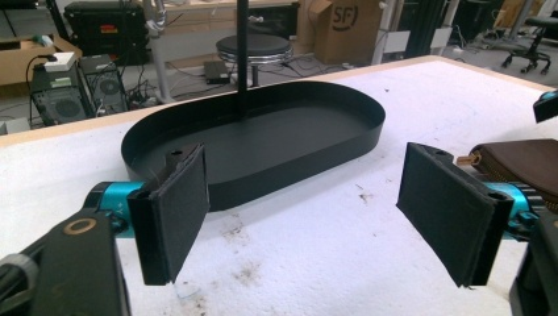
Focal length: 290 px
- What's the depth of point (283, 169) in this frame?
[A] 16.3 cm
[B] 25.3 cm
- B
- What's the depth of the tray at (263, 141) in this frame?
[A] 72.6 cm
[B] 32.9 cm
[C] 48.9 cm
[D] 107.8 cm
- B
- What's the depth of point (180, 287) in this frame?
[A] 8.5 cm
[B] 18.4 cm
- B
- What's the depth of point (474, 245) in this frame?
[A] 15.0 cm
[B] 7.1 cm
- B
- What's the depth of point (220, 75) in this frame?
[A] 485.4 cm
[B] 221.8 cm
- B
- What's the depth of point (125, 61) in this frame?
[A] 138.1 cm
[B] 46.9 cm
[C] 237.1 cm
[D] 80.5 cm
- C
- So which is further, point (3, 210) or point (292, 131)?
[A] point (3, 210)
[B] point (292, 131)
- B
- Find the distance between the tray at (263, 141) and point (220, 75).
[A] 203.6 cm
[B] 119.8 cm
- A
